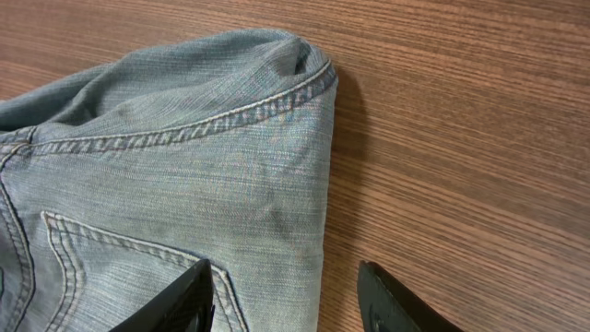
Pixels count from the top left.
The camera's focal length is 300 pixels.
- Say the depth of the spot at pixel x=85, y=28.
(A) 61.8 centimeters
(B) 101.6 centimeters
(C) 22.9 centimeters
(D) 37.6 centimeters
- (C) 22.9 centimeters
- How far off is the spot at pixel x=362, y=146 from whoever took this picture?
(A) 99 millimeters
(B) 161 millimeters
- (B) 161 millimeters
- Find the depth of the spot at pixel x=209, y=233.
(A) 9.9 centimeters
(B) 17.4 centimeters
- (B) 17.4 centimeters
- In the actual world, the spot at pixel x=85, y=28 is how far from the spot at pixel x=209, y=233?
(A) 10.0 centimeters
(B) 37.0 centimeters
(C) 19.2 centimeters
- (C) 19.2 centimeters
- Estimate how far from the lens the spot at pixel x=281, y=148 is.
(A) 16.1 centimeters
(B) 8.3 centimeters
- (A) 16.1 centimeters
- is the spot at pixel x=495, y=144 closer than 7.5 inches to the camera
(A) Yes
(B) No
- (A) Yes
